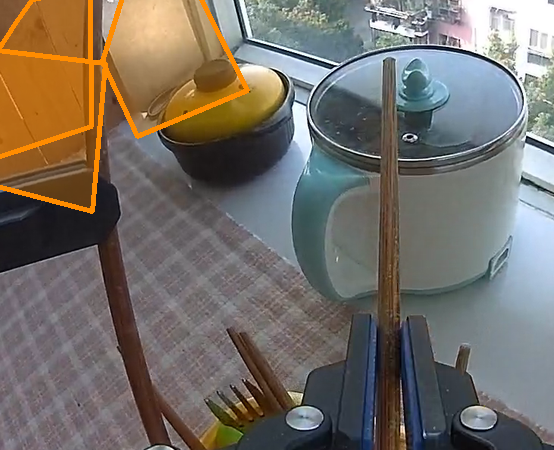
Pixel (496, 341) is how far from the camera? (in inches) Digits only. 13.2
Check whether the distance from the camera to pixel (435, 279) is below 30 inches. Yes.
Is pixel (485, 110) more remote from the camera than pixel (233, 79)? No.
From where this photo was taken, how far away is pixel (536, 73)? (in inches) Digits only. 15.4
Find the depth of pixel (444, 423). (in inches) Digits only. 3.0
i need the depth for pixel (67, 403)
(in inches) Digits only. 15.5
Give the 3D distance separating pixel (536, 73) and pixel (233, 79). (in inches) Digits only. 12.9
